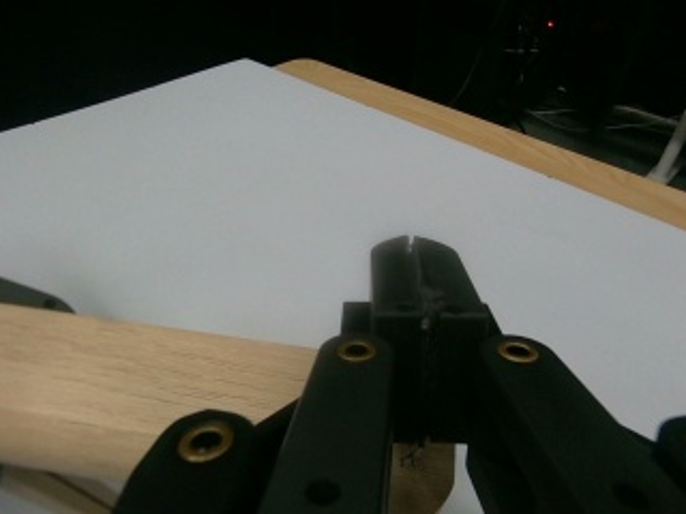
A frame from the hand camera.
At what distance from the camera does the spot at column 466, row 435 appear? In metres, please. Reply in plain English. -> From the lens, the spot at column 466, row 435 is about 0.079 m away.
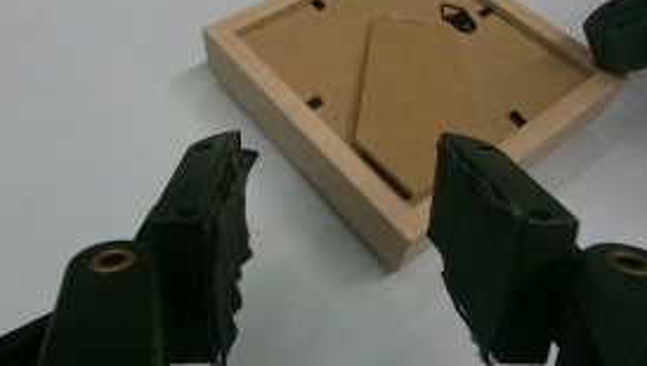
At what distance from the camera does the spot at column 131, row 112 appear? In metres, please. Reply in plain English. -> From the lens, the spot at column 131, row 112 is about 0.218 m away.
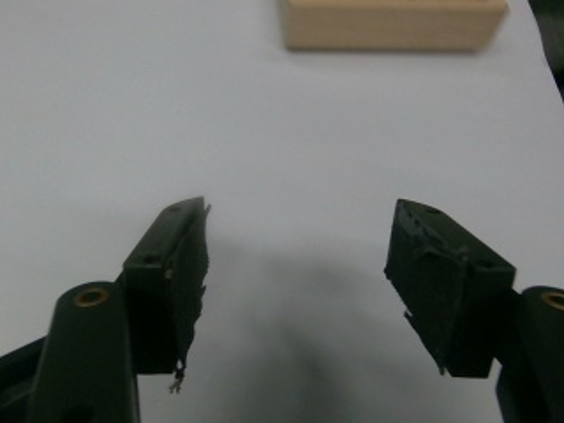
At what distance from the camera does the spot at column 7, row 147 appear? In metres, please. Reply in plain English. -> From the lens, the spot at column 7, row 147 is about 0.164 m away.
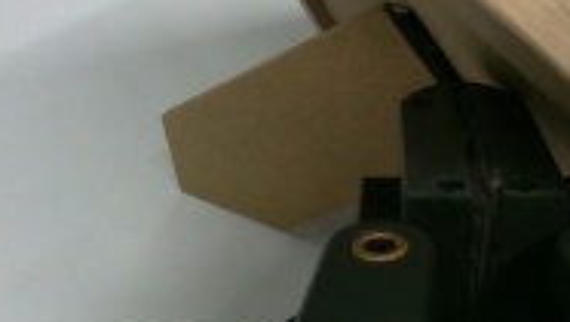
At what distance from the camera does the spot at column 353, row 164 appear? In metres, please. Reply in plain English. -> From the lens, the spot at column 353, row 164 is about 0.142 m away.
